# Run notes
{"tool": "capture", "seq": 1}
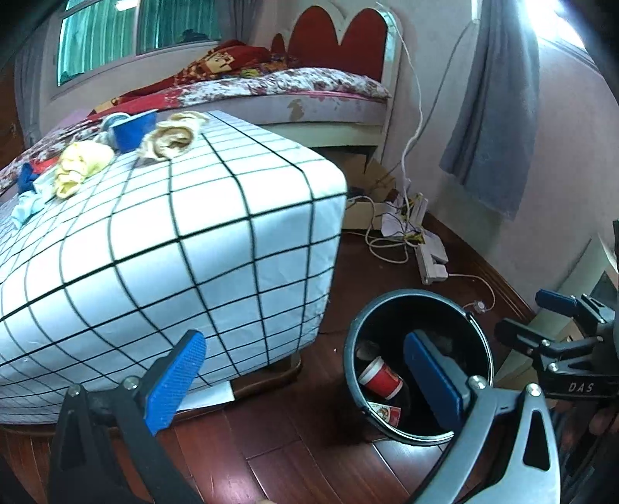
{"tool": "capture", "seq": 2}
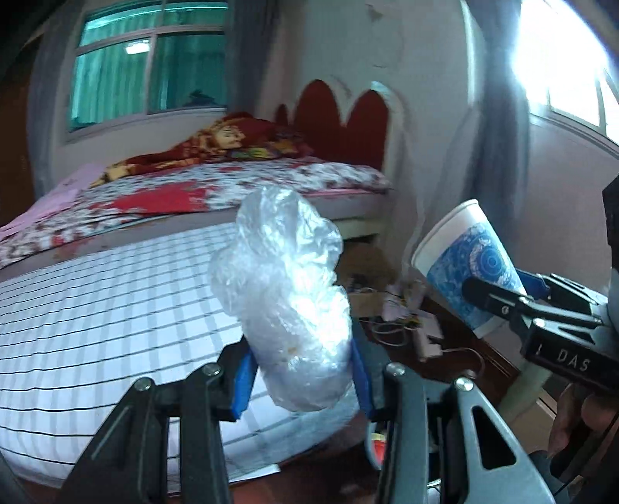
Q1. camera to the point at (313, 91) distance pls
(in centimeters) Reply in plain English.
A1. The z-distance from the camera to the point at (313, 91) is 129.5 centimeters.

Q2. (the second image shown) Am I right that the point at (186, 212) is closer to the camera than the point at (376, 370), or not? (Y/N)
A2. N

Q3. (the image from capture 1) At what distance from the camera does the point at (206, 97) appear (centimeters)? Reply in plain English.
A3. The distance between the lens and the point at (206, 97) is 49.3 centimeters.

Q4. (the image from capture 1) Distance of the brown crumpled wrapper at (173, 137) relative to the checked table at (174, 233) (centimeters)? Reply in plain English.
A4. The direct distance between the checked table at (174, 233) and the brown crumpled wrapper at (173, 137) works out to 14.1 centimeters.

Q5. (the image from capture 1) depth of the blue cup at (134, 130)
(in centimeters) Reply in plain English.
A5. The estimated depth of the blue cup at (134, 130) from the camera is 23.3 centimeters.

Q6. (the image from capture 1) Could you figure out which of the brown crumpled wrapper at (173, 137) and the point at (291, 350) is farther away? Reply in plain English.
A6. Comparing how far the brown crumpled wrapper at (173, 137) and the point at (291, 350) are from the camera, the farther is the point at (291, 350).

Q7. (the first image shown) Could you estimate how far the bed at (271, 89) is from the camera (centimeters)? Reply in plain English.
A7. In camera coordinates, the bed at (271, 89) has a depth of 57.3 centimeters.

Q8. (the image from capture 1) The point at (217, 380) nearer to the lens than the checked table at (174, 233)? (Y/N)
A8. N

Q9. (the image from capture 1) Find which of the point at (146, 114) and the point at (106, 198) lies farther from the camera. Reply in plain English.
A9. Between the point at (146, 114) and the point at (106, 198), the greater distance from the camera belongs to the point at (146, 114).

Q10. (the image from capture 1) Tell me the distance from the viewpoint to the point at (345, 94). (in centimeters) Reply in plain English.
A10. The depth of the point at (345, 94) is 69.4 centimeters.

